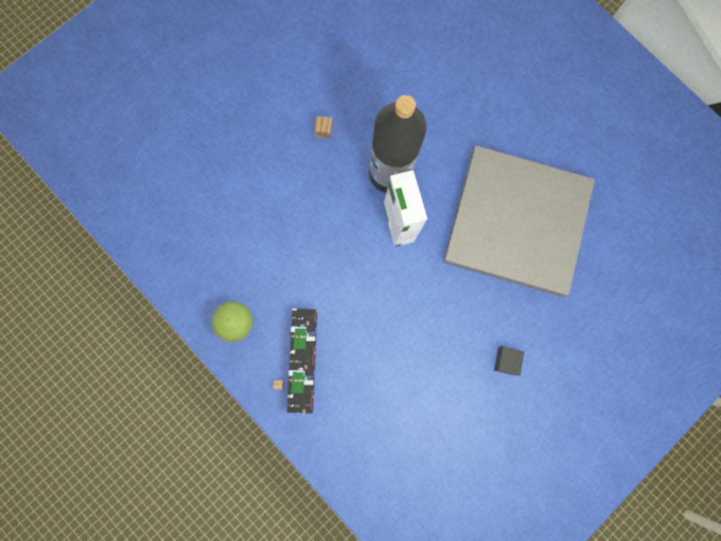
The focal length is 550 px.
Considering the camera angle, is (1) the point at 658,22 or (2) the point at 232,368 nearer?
(2) the point at 232,368

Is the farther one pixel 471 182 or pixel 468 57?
pixel 468 57

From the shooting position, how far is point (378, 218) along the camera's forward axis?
3.696ft

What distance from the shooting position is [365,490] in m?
1.04

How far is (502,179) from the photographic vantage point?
3.642 ft

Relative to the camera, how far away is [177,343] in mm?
1815

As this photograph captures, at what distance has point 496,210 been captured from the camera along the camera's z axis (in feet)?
3.61

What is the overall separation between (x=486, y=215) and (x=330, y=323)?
0.38 metres

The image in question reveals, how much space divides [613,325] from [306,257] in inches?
25.01

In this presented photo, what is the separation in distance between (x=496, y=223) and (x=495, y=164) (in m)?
0.12

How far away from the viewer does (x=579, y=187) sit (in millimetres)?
1112

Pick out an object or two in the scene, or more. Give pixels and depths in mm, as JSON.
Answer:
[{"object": "bottle", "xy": [396, 141], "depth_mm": 891}, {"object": "box", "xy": [302, 361], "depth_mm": 1036}, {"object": "block", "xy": [323, 127], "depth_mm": 1119}]

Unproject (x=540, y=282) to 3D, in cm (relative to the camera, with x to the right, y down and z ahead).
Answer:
(35.5, 2.4, 107.8)

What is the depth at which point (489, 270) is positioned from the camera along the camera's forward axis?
107.9 centimetres

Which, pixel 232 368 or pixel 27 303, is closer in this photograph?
pixel 232 368

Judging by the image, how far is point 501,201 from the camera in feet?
3.62

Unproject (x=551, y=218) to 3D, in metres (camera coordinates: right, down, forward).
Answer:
(0.384, -0.104, 1.100)

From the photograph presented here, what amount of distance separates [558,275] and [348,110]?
1.810 feet
